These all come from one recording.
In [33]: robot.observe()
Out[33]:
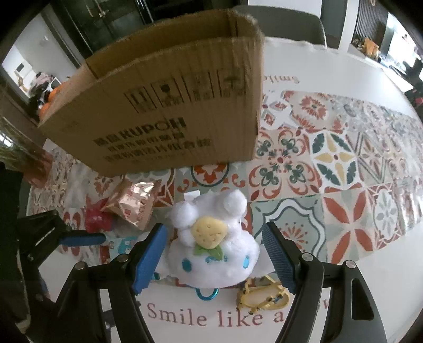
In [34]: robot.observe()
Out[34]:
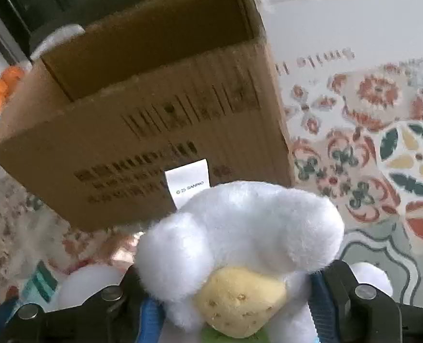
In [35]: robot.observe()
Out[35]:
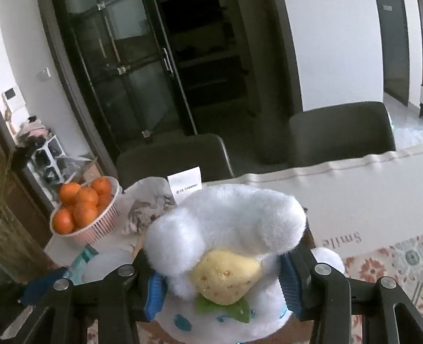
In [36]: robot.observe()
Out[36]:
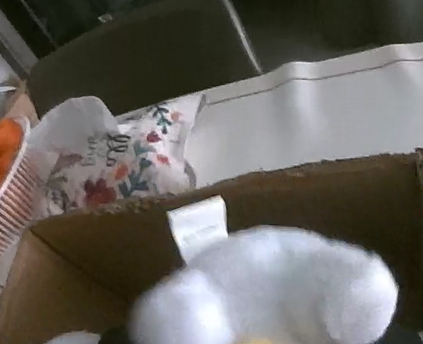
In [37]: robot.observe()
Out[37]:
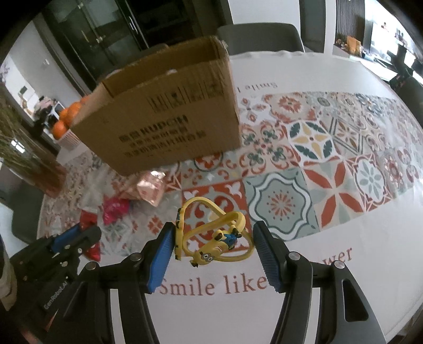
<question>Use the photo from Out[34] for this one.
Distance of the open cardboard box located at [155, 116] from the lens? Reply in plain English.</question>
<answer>Estimated at 17.5 cm.</answer>
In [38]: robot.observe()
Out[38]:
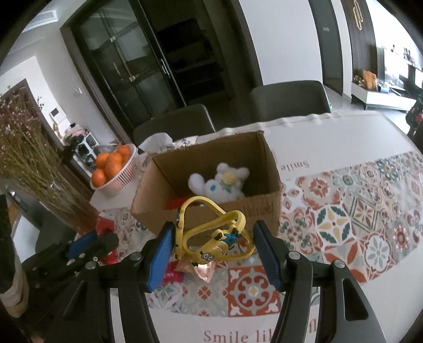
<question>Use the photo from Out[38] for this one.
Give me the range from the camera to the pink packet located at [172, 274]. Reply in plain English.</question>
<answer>27.5 cm.</answer>
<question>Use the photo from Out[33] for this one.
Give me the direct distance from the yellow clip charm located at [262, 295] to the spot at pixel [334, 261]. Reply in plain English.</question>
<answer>Straight line: 9.9 cm.</answer>
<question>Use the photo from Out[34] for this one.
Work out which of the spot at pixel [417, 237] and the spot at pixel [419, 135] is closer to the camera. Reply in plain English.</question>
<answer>It's the spot at pixel [417, 237].</answer>
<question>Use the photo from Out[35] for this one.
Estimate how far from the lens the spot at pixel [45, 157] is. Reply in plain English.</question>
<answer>Its depth is about 149.3 cm.</answer>
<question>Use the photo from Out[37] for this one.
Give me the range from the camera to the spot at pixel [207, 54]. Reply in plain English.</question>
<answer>21.9 cm from the camera.</answer>
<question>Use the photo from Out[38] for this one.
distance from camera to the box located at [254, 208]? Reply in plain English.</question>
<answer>Around 20.5 cm.</answer>
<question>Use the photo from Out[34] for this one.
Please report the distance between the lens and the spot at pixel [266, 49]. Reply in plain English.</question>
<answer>The camera is 14.7 cm from the spot at pixel [266, 49].</answer>
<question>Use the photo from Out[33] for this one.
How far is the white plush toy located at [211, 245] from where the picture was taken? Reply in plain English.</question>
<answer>Maybe 11.9 cm.</answer>
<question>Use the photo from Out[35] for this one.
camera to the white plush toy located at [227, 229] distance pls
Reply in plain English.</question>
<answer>8.9 cm, roughly.</answer>
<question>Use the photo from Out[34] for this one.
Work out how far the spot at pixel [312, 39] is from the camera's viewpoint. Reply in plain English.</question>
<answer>37.8 cm, roughly.</answer>
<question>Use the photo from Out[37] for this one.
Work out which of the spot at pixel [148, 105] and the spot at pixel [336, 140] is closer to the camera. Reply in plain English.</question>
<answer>The spot at pixel [148, 105] is nearer the lens.</answer>
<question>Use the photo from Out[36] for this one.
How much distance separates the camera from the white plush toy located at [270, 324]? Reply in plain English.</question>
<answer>Its depth is about 8.7 cm.</answer>
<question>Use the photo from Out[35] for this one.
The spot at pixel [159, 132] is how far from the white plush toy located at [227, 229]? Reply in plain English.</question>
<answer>Straight line: 163.7 cm.</answer>
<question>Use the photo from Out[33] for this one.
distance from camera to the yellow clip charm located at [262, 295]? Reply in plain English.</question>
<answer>14.3 cm.</answer>
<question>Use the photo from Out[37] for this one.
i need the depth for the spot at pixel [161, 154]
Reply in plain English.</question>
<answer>24.3 cm from the camera.</answer>
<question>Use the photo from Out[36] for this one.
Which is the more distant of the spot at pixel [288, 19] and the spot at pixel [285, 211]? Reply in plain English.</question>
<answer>The spot at pixel [288, 19] sits farther back.</answer>
